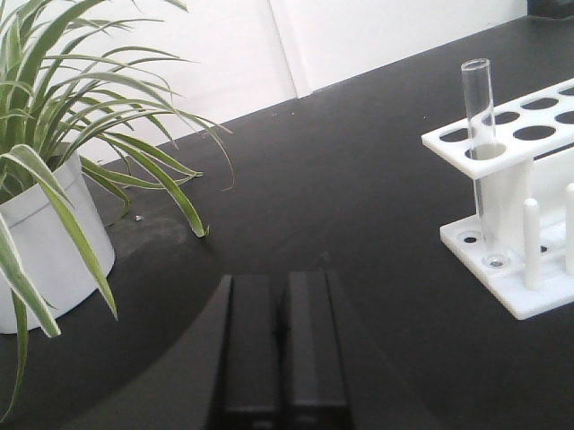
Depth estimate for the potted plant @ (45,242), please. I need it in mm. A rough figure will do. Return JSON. {"answer_mm": 403}
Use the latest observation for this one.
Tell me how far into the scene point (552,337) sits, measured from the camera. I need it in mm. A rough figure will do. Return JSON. {"answer_mm": 271}
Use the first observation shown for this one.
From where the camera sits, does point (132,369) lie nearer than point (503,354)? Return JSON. {"answer": false}
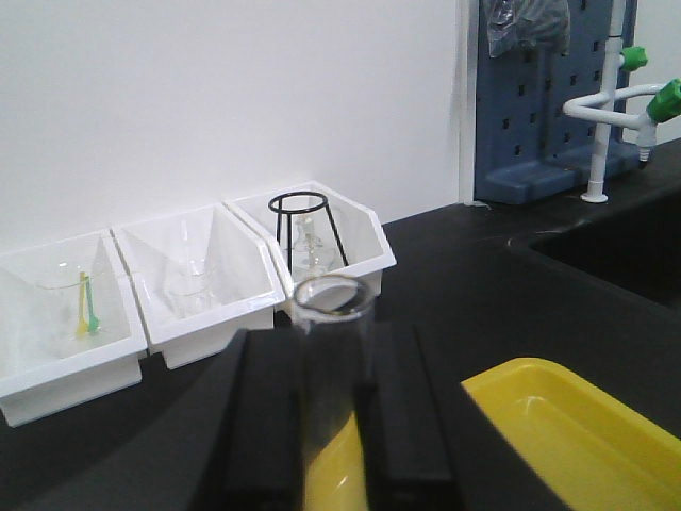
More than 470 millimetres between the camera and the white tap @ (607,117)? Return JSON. {"answer": true}
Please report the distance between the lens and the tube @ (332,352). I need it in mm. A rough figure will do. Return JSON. {"answer_mm": 96}
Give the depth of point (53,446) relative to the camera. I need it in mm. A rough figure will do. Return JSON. {"answer_mm": 516}
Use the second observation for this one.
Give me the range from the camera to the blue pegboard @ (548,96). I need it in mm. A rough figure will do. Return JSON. {"answer_mm": 1037}
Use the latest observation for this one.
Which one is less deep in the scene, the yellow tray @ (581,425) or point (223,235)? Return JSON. {"answer": "yellow tray @ (581,425)"}
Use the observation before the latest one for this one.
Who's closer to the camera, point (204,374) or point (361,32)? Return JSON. {"answer": "point (204,374)"}
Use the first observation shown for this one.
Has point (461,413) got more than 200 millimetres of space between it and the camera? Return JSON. {"answer": true}
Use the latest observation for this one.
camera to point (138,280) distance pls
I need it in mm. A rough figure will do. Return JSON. {"answer_mm": 581}
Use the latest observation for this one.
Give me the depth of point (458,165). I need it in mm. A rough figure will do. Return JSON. {"answer_mm": 1020}
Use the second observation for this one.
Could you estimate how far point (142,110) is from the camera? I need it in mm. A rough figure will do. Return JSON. {"answer_mm": 711}
